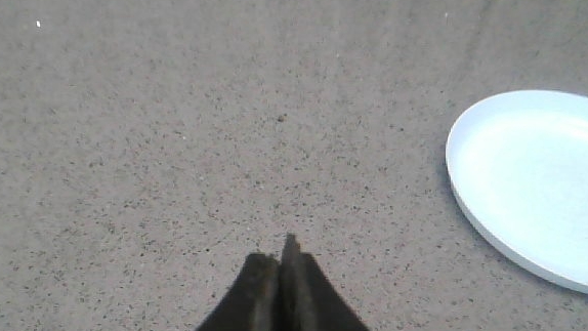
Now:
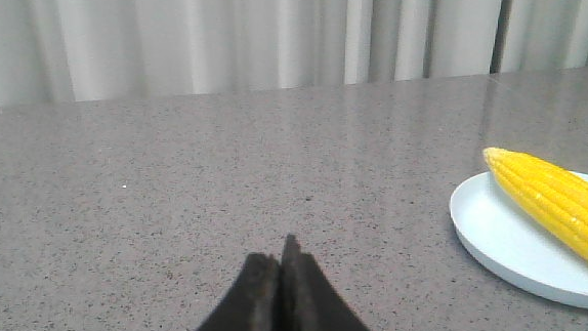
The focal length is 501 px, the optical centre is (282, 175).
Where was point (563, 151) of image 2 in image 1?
[583, 56]
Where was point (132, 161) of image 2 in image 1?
[69, 50]
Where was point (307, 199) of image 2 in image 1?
[279, 119]
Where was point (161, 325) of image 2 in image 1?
[102, 300]
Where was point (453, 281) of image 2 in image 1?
[438, 246]
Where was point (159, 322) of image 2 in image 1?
[100, 296]
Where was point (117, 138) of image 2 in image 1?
[50, 12]
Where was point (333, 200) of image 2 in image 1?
[310, 122]
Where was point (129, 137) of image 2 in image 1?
[65, 12]
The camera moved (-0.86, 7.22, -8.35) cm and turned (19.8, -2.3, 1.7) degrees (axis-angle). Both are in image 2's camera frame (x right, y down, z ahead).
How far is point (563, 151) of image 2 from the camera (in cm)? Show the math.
Same point in image 1: (583, 56)
Lens distortion: small
Without the rotation = (583, 56) rotated by (-19.8, 2.3, -1.7) degrees = (602, 222)
Shift in y = 222 - 151 = 71 px
Pixels from centre = 222 - 175 = 47 px
Depth = (focal length * move down - pixels from centre * move ahead) / shift = (501 * 7.22 - 47 * (-8.35)) / 71 = (3617.22 - (-392.45)) / 71 = 4009.67 / 71 = 56.5 cm
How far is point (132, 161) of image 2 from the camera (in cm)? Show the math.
Same point in image 1: (69, 50)
Lens distortion: small
Without the rotation = (69, 50) rotated by (-19.8, 2.3, -1.7) degrees = (96, 232)
Shift in y = 232 - 161 = 71 px
Pixels from centre = 232 - 175 = 57 px
Depth = (focal length * move down - pixels from centre * move ahead) / shift = (501 * 7.22 - 57 * (-8.35)) / 71 = (3617.22 - (-475.95)) / 71 = 4093.17 / 71 = 57.7 cm
